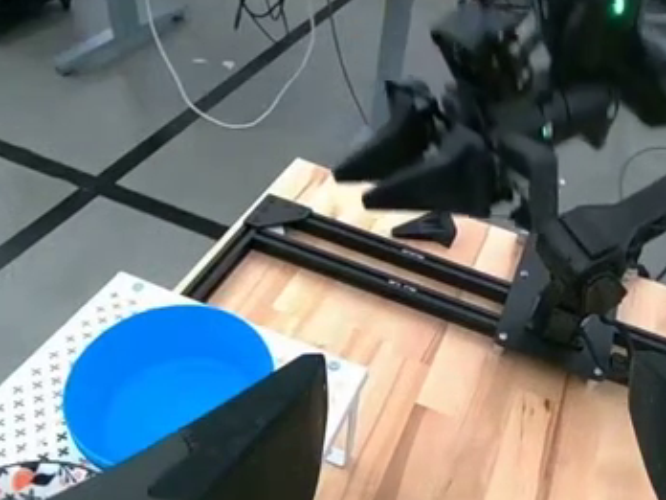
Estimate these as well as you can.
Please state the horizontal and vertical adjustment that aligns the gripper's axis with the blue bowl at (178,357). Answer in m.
Shift 0.185 m left and 0.144 m down.
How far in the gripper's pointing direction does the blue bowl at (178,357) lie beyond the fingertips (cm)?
29.0 cm from the fingertips.
